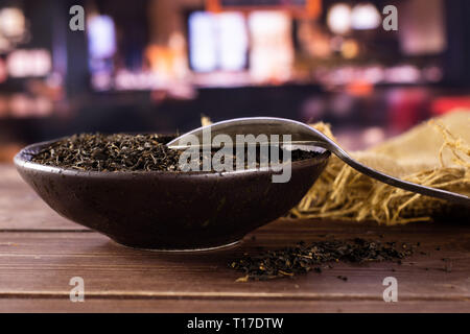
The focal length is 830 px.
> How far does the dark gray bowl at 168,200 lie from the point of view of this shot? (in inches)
11.1 inches.
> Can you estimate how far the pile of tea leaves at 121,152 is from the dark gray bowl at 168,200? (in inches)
1.6 inches.
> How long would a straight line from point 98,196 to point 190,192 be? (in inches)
1.3 inches.
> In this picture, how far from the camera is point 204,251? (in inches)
12.1 inches.
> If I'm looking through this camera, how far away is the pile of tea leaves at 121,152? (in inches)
12.3 inches.
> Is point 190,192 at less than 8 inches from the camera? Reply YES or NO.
NO.
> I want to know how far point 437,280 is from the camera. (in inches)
11.0 inches.
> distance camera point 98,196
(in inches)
11.3 inches.
